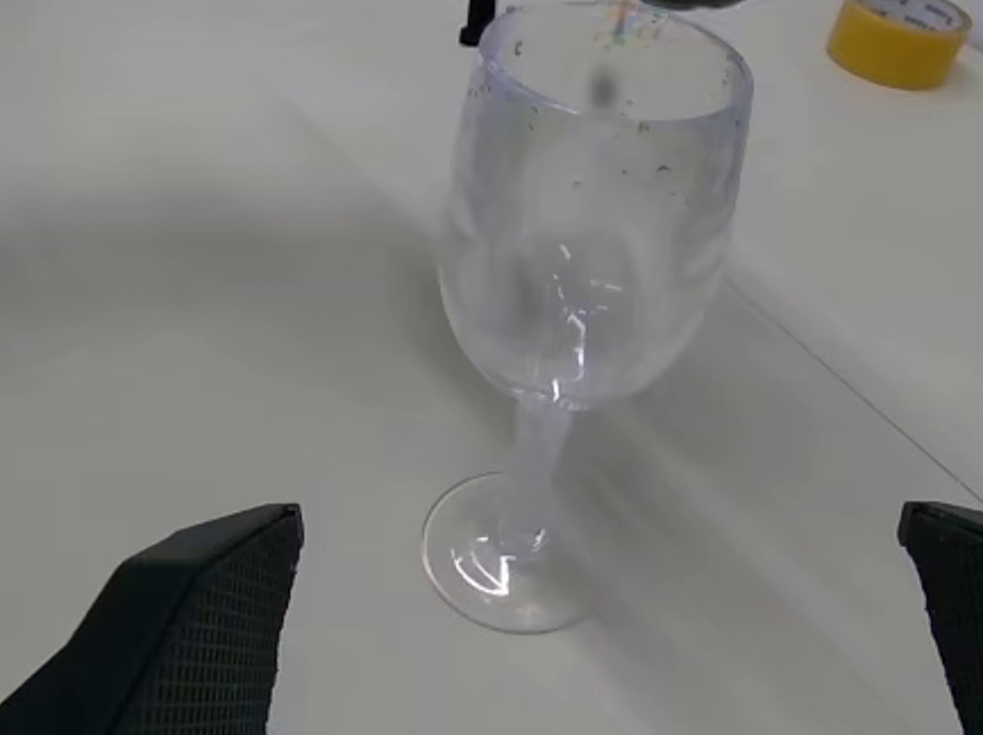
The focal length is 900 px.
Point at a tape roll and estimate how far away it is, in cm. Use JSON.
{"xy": [897, 37], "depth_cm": 62.0}
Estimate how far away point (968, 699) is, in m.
0.089
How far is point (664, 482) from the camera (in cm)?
35.2
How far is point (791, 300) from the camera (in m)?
0.448
